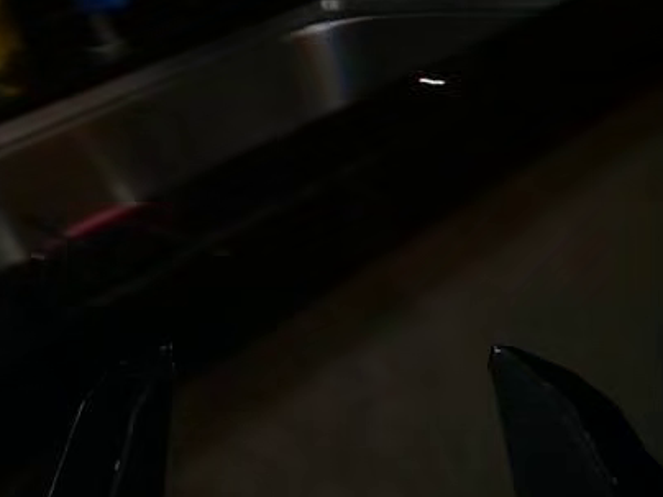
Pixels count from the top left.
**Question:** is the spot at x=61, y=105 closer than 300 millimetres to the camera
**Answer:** No

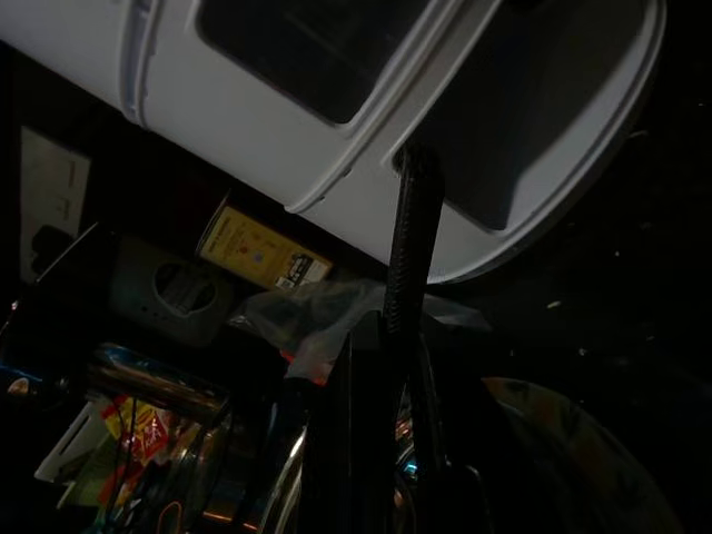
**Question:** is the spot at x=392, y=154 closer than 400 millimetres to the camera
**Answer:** Yes

